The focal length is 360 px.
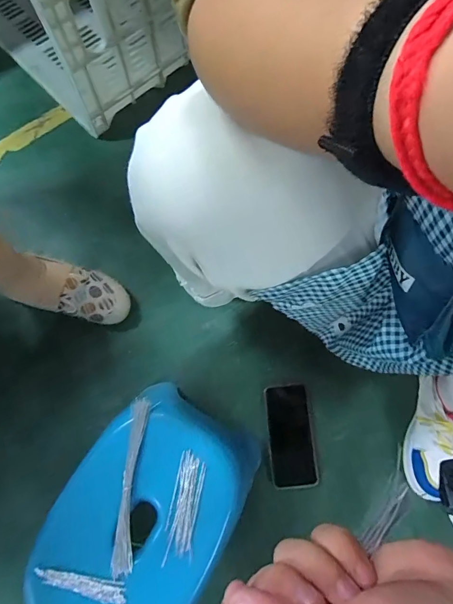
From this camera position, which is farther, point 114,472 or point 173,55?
point 173,55

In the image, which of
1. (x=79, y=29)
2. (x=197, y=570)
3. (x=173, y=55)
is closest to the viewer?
(x=197, y=570)

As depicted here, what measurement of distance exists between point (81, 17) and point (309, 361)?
0.70 meters

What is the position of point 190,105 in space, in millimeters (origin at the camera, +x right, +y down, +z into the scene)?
(-26, -142, 257)

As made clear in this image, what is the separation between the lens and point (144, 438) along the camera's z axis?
1.573 ft

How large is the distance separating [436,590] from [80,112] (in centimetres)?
90.9

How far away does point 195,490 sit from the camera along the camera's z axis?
1.499 ft

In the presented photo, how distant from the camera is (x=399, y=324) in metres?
0.38

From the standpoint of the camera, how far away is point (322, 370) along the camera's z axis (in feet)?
2.20

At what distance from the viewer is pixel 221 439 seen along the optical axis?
506 mm

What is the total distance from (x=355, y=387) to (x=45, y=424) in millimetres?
550

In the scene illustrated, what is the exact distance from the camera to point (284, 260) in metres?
0.31

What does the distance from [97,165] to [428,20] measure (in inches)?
31.95

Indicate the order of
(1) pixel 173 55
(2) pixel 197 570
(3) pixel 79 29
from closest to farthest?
(2) pixel 197 570 < (3) pixel 79 29 < (1) pixel 173 55

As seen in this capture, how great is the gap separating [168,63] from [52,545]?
0.89m

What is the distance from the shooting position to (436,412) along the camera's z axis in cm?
56.2

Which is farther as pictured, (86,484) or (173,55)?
(173,55)

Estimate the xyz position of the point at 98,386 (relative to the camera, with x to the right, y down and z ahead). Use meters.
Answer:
(-0.229, 0.151, 0.674)

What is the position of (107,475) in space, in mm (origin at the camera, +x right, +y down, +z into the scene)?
(-147, 213, 468)

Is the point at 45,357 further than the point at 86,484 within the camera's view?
Yes

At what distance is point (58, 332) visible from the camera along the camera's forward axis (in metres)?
0.70

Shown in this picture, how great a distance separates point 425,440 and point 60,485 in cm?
60.8

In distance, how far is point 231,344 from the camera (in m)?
0.69
